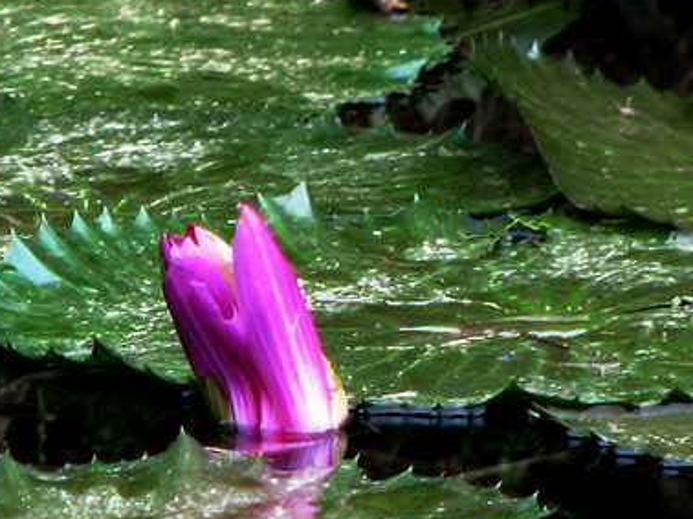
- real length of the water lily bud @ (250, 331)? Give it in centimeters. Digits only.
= 7.7
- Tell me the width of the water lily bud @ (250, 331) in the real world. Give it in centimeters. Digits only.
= 4.3
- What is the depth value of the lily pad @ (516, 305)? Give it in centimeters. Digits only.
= 77.2
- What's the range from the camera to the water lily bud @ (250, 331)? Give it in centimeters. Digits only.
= 68.3
